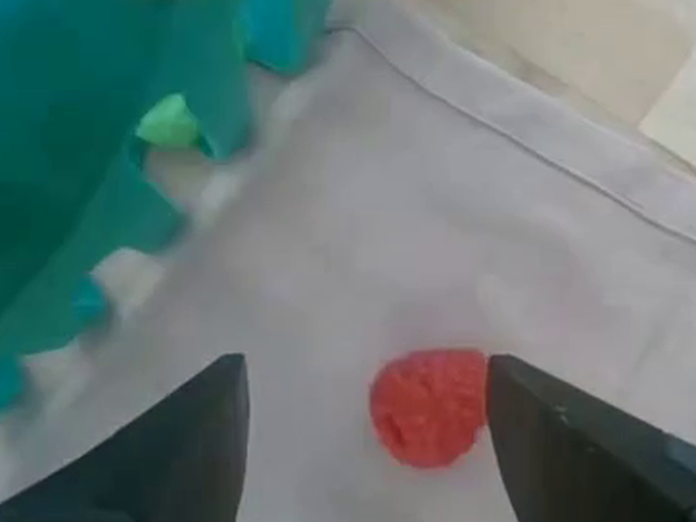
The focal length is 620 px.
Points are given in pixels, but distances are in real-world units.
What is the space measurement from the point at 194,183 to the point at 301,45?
0.042m

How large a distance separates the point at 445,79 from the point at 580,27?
34mm

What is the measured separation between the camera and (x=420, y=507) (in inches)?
5.40

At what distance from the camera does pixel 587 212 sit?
0.146 meters

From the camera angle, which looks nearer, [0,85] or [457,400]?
[0,85]

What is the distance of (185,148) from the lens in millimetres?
154

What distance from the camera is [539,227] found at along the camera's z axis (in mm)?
146

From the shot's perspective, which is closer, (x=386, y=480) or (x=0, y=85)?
(x=0, y=85)

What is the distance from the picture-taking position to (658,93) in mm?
149

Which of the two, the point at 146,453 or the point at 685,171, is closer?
the point at 146,453

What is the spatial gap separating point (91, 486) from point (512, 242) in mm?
110

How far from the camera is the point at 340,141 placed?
15.4 centimetres

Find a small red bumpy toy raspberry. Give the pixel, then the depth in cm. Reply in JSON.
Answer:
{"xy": [430, 407], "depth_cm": 13.9}

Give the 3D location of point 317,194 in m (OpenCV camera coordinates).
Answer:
(-0.008, -0.016, 0.152)

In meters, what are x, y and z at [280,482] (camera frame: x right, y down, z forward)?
(-0.015, 0.050, 0.140)

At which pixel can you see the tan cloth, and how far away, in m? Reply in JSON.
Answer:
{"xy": [593, 225], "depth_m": 0.145}

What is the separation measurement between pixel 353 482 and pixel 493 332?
0.046 metres

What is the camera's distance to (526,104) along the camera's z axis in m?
0.151

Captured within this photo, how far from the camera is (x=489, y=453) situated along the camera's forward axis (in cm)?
13.9
